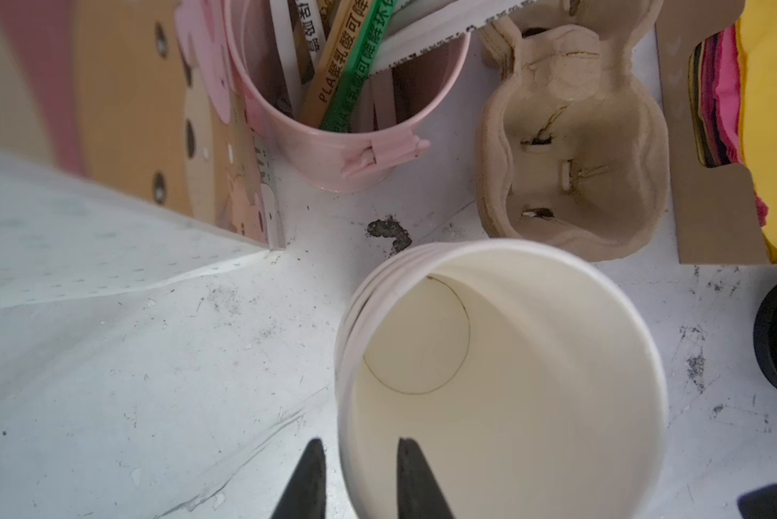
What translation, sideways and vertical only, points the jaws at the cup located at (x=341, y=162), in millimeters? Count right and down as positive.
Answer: (-9, -49)
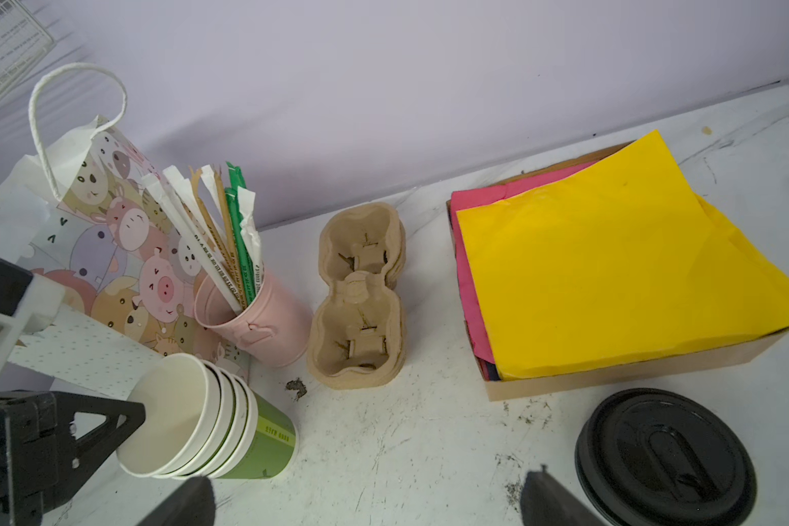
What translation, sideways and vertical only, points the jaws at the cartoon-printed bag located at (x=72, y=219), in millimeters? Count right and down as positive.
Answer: (-230, -15)
